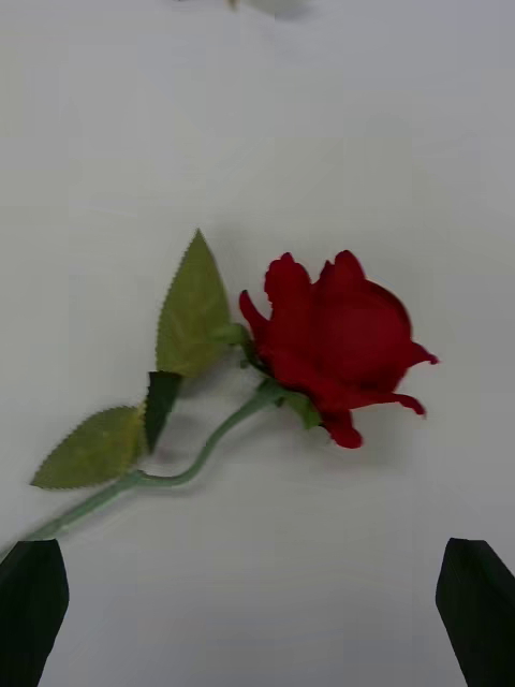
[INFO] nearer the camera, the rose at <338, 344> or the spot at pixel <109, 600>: the rose at <338, 344>
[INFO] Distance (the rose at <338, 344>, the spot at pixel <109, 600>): 16.6 centimeters
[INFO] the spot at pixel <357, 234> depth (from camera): 24.2 centimeters
